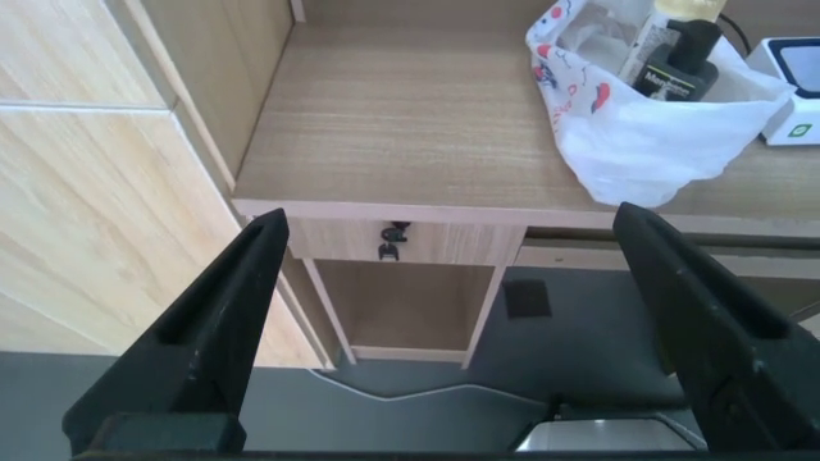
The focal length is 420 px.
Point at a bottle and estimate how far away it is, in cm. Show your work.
Pixel: (679, 76)
Edges: (658, 47), (715, 79)
Apparent size = sqrt((715 - 658)^2 + (79 - 47)^2) = 65 px
Physical size: about 5.9 cm
Depth = focal length * physical size / apparent size = 420 * 5.9 / 65 = 38.1 cm
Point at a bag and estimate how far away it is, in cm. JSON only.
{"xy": [642, 145], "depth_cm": 36.2}
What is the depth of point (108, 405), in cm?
7.0
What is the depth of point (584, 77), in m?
0.41
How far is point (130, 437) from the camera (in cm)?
6.4
